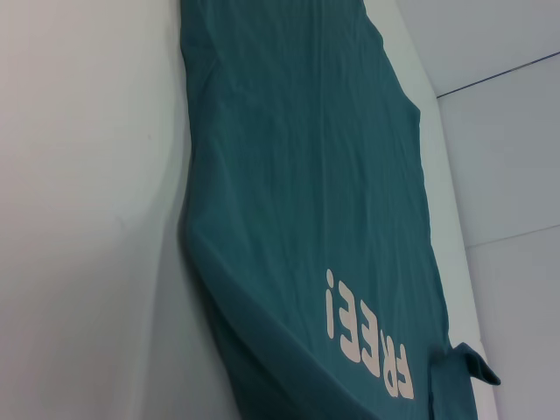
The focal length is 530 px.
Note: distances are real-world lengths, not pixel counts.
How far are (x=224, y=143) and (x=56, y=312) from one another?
0.130m

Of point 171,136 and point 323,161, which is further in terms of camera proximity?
point 323,161

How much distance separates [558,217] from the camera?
0.946 m

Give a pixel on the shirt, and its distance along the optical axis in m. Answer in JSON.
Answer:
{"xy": [297, 157], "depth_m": 0.371}

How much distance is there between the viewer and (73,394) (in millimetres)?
164

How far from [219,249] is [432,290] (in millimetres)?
460

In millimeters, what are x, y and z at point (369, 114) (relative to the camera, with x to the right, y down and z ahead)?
(107, -112, 599)

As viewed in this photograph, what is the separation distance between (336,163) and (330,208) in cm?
5.9

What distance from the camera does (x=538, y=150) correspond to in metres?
1.023

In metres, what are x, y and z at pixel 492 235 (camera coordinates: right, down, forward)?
(0.406, 0.041, 1.001)

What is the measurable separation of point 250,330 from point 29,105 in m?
0.127

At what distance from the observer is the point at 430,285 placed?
63.4 cm

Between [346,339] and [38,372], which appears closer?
[38,372]

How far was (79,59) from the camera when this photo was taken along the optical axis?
205 millimetres

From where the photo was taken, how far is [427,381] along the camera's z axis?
52.0cm

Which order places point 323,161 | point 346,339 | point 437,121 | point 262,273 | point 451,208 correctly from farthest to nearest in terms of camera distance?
point 437,121, point 451,208, point 323,161, point 346,339, point 262,273

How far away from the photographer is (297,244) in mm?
330

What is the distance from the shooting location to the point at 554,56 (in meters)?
1.096
